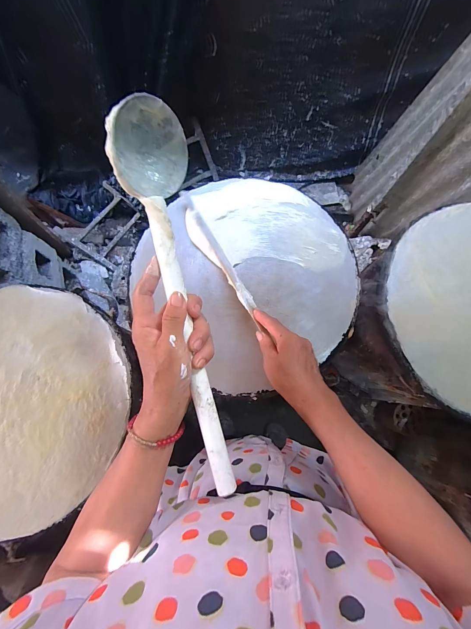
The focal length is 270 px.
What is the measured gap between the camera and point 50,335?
447 millimetres

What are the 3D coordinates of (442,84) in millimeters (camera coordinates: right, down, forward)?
(601, -666, 849)

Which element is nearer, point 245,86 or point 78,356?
point 78,356

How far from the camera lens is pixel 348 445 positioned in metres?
0.28

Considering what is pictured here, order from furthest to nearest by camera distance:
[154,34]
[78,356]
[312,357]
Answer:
[154,34]
[78,356]
[312,357]

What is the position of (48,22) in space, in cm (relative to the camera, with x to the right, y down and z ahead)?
(-64.5, -99.8, 98.2)

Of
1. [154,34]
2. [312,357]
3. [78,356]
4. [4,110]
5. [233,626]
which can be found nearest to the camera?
[233,626]

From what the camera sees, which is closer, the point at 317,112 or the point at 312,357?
the point at 312,357

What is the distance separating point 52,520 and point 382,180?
1445 millimetres

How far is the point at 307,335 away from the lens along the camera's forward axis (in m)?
0.44

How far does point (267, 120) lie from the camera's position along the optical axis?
4.077 ft

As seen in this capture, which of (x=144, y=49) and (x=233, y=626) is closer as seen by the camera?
(x=233, y=626)

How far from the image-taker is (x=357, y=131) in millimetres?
1242

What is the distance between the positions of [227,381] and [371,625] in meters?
0.30

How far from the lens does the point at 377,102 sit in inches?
44.24

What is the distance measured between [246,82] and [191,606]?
55.67 inches

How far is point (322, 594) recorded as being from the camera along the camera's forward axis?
0.601ft

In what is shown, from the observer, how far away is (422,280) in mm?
471

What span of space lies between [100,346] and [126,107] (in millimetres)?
330

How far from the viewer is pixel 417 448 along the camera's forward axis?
2.581 ft

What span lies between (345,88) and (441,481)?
133.6 centimetres

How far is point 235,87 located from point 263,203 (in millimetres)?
912

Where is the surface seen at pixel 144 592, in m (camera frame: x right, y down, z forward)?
(-0.066, 0.202, 0.187)
